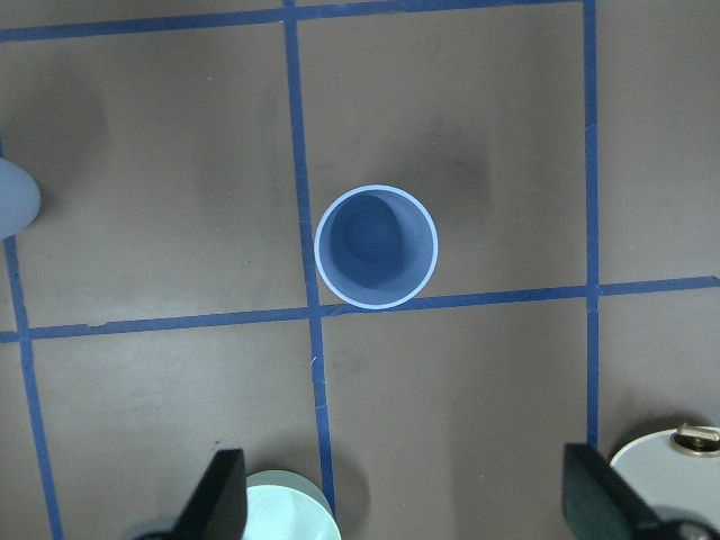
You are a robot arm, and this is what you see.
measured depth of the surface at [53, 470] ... 460 mm
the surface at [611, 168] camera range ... 430 mm
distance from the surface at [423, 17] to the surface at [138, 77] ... 228 mm
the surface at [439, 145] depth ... 424 mm
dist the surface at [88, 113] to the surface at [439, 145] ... 281 mm
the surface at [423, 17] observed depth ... 409 mm
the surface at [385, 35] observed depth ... 411 mm
